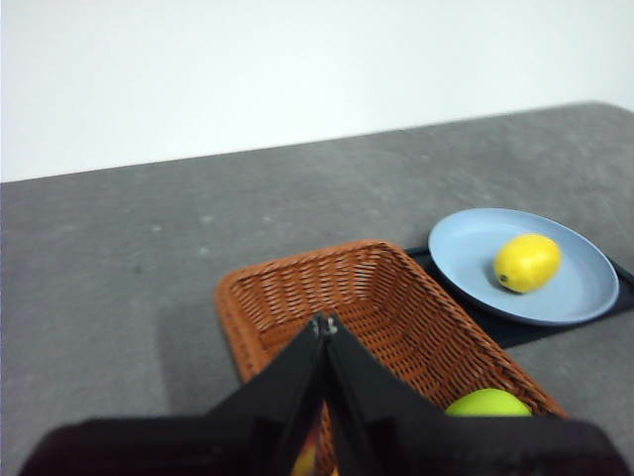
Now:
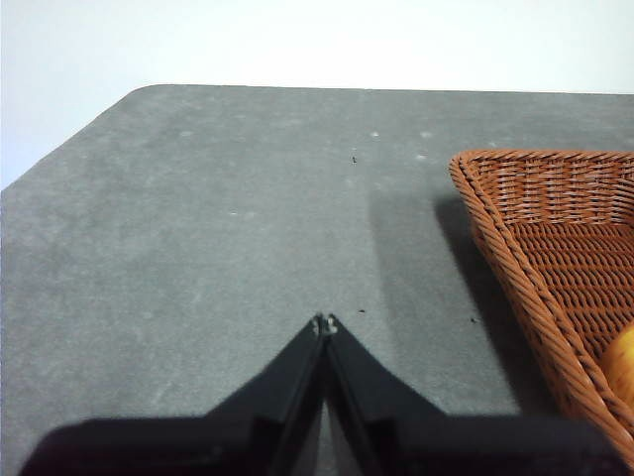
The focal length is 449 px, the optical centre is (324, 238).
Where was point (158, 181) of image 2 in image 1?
out of view
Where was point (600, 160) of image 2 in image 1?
[338, 254]
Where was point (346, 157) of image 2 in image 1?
[128, 268]
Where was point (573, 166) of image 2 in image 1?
[319, 264]
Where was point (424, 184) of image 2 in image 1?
[208, 287]
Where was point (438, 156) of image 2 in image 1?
[218, 246]
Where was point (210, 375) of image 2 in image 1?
out of view
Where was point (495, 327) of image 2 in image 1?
hidden
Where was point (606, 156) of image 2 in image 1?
[342, 250]
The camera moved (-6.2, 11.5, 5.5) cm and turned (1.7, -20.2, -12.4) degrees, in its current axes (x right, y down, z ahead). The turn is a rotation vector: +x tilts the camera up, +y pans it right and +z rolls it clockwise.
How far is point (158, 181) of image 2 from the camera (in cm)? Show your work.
Same point in image 1: out of view, so can't triangulate
Depth ≈ 45.0 cm
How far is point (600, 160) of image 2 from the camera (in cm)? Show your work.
Same point in image 1: (338, 254)
Lens distortion: small
Without the rotation = (338, 254) rotated by (-1.7, 20.2, 12.4) degrees = (498, 290)
Shift in y = 290 - 160 = 130 px
Pixels from centre = 290 - 238 = 52 px
Depth = (focal length * move down - pixels from centre * move ahead) / shift = (449 * 11.5 - 52 * 5.5) / 130 = (5163.5 - 286) / 130 = 4877.5 / 130 = 37.5 cm
